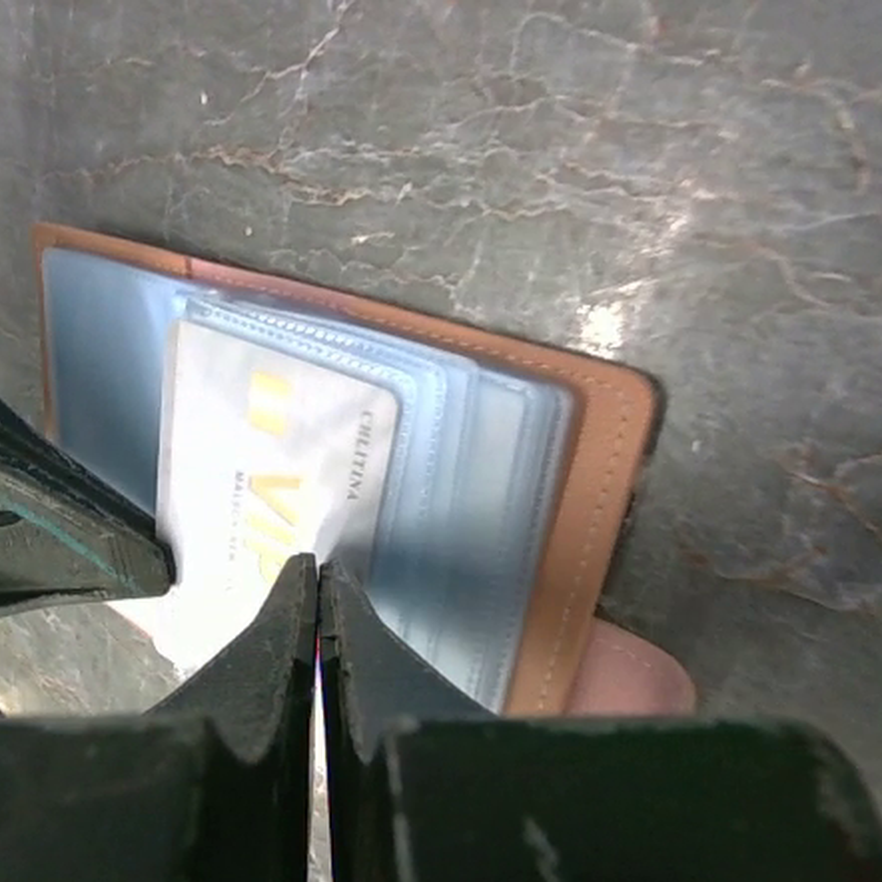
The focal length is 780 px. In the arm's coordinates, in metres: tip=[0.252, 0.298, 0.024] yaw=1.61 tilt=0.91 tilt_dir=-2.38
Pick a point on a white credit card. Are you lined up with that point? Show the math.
White credit card: at (276, 449)
Where the gripper would land if lowered straight down: (365, 552)
Offset right in the picture ≈ -0.013 m
Offset up in the picture ≈ 0.022 m
Picture right, in the arm's axes = (cos(yaw), sin(yaw)) = (cos(1.61), sin(1.61)) = (-0.039, 0.999)
Picture up, in the arm's axes = (-sin(yaw), cos(yaw)) = (-0.999, -0.039)
Move = offset right × picture right + offset up × picture up = -0.013 × (-0.039, 0.999) + 0.022 × (-0.999, -0.039) = (-0.021, -0.014) m
New position = tip + move = (0.252, 0.298) + (-0.021, -0.014) = (0.231, 0.284) m
Distance to move = √((-0.021)² + (-0.014)²) = 0.025 m
Lined up (within 0.02 m)? 0.025 ≥ 0.02, so no
